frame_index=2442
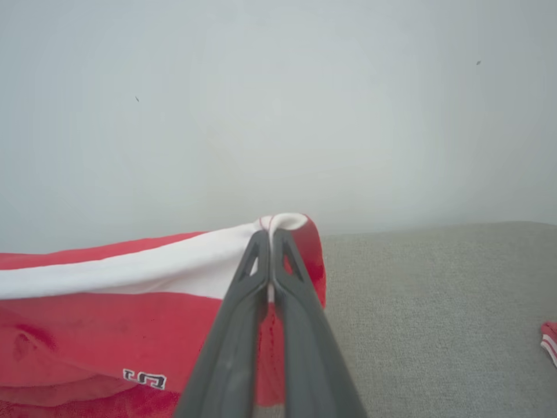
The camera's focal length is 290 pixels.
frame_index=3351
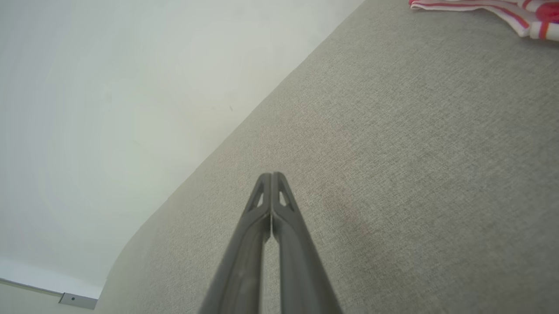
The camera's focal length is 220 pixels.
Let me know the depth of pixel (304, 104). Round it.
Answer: 11 inches.
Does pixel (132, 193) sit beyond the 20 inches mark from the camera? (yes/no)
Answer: Yes.
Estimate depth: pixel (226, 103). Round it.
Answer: 24 inches.
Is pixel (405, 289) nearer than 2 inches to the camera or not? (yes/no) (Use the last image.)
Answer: No.
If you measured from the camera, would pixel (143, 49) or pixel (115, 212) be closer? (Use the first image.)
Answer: Pixel (143, 49).
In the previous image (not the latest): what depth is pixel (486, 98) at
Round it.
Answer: 18 inches.
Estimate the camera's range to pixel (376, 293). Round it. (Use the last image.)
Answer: 5 inches.
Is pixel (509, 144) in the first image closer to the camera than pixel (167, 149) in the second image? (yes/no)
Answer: Yes.
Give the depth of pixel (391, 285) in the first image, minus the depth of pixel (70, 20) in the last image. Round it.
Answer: -4 inches.
